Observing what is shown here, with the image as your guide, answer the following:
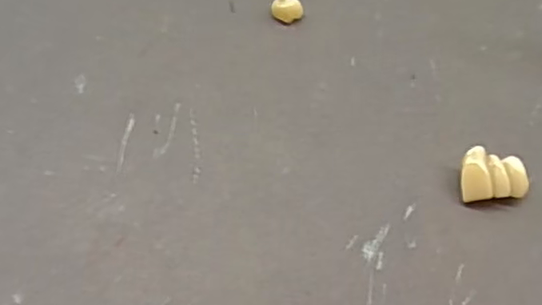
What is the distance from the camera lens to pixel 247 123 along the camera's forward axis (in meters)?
0.19

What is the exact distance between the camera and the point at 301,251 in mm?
162

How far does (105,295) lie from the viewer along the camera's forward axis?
156 mm

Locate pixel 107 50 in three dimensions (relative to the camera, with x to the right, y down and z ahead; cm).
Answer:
(-5.8, -3.6, 20.5)

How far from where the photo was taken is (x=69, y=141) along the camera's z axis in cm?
18.3

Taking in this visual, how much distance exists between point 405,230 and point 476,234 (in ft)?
0.07

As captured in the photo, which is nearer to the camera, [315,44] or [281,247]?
[281,247]

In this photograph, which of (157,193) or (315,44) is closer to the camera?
(157,193)

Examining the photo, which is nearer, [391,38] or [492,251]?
[492,251]

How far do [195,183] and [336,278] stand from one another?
5.1cm

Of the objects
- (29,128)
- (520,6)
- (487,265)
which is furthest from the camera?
(520,6)

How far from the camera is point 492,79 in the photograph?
0.19 m

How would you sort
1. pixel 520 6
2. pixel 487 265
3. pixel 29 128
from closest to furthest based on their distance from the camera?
pixel 487 265 → pixel 29 128 → pixel 520 6

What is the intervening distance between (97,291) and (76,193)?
0.104ft

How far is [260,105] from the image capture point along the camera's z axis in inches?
7.54

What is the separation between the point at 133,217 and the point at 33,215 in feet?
0.10

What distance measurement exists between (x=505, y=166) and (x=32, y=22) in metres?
0.17

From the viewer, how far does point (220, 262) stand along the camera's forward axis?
16.2 centimetres

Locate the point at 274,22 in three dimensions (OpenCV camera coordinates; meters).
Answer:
(0.001, -0.047, 0.211)

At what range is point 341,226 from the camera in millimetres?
164

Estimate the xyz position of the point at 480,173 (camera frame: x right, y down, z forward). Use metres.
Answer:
(0.058, 0.006, 0.164)

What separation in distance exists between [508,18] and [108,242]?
157 millimetres

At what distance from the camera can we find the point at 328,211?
6.60 inches
